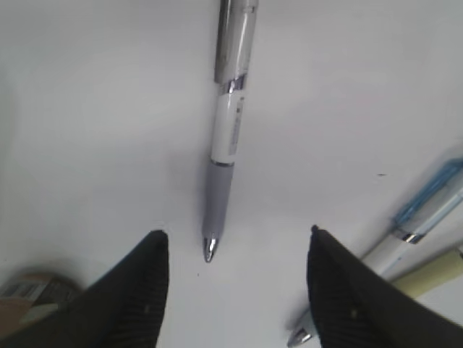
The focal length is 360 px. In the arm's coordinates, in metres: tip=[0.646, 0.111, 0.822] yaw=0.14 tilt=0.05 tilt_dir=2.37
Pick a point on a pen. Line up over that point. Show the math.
Pen: pixel (239, 14)
Going straight down, the gripper lands at: (240, 187)
Gap right in the image ≈ -0.002 m
Gap up in the image ≈ 0.079 m
Image right, in the arm's axes = (cos(yaw), sin(yaw)) = (cos(0.14), sin(0.14)) = (0.990, 0.140)
Image up, in the arm's axes = (-sin(yaw), cos(yaw)) = (-0.140, 0.990)
Move = gap right × image right + gap up × image up = -0.002 × (0.990, 0.140) + 0.079 × (-0.140, 0.990) = (-0.013, 0.078) m
New position = tip + move = (0.646, 0.111) + (-0.013, 0.078) = (0.633, 0.189) m
Distance to move = √((-0.013)² + 0.078²) = 0.079 m
Already lined up (within 0.02 m)? 0.079 ≥ 0.02, so no
